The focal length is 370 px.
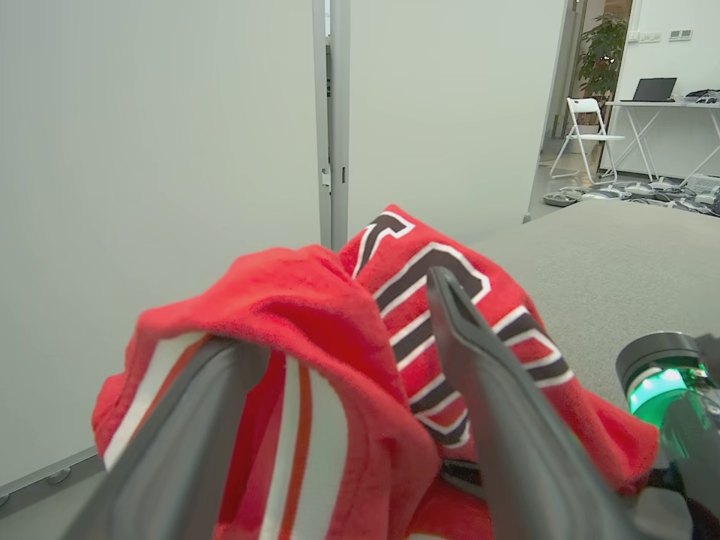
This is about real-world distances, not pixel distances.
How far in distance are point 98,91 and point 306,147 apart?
1.202 feet

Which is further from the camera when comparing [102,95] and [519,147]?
[519,147]

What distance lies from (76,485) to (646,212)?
1.472 meters

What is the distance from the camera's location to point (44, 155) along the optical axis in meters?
0.489

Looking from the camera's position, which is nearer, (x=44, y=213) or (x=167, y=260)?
(x=44, y=213)

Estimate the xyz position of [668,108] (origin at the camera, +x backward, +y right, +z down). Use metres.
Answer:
(-2.945, 2.460, -1.291)

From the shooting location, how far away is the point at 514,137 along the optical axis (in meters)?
1.223

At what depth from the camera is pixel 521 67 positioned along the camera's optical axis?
1125 mm

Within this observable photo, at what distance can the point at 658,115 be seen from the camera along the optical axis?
117.64 inches

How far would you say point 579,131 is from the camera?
342.0 cm

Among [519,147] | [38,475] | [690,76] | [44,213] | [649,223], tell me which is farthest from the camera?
[690,76]

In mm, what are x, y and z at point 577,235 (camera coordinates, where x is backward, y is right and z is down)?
(-814, 475, -74)

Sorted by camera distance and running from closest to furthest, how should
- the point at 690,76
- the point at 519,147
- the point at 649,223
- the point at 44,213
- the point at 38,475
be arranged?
the point at 44,213
the point at 38,475
the point at 649,223
the point at 519,147
the point at 690,76

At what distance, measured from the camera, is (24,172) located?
479mm

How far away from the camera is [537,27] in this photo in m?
1.112

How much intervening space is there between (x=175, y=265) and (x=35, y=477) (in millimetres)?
477

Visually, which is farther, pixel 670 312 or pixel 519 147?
pixel 519 147

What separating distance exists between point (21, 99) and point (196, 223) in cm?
29.3

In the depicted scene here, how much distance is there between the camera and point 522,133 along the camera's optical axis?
1.243m

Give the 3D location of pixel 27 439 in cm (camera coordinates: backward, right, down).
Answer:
(-57.4, -58.2, 29.7)

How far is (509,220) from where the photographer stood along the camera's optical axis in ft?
4.508

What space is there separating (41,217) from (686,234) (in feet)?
4.096

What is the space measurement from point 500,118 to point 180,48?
92.6 centimetres
